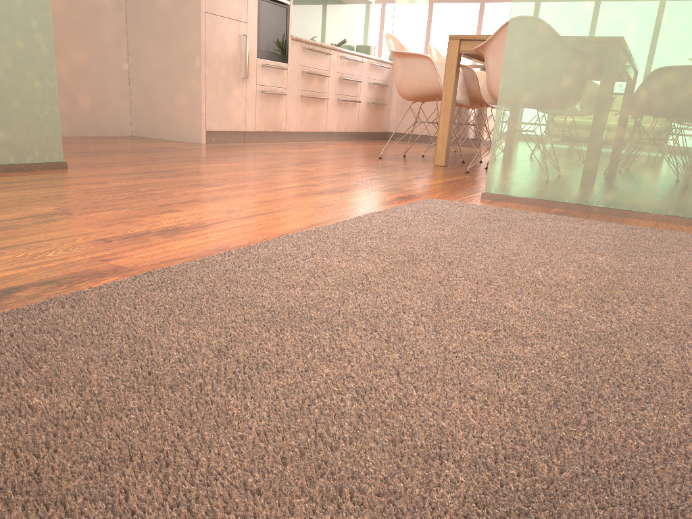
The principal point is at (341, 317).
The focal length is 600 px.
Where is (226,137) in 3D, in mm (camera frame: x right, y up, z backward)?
(-913, 1431, -4744)

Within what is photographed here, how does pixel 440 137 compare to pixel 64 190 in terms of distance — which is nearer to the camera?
pixel 64 190

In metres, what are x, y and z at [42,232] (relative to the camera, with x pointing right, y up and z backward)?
(-0.69, 0.20, -1.38)

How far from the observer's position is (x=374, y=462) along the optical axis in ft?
1.74

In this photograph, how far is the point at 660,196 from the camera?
2222 mm

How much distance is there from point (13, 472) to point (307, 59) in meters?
5.60

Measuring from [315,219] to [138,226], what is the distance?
521 mm

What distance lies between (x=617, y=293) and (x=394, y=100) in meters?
6.68

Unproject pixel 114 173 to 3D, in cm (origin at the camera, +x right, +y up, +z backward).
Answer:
(-95, 60, -249)

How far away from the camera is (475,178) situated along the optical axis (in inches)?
134

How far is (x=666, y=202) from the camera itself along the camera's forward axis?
7.27ft

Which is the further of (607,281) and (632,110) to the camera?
(632,110)

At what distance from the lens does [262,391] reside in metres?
0.65

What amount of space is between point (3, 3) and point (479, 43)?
267 centimetres

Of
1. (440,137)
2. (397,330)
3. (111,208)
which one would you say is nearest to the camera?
(397,330)

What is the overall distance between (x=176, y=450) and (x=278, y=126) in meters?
5.13

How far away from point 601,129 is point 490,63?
4.85ft

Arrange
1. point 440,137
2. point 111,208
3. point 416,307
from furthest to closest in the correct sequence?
point 440,137
point 111,208
point 416,307

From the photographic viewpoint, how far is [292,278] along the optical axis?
108 centimetres

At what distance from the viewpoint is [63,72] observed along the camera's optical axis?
4149 mm

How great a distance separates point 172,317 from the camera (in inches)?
33.4

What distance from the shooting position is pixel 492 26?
11.3m

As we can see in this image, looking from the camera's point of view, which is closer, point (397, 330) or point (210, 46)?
point (397, 330)
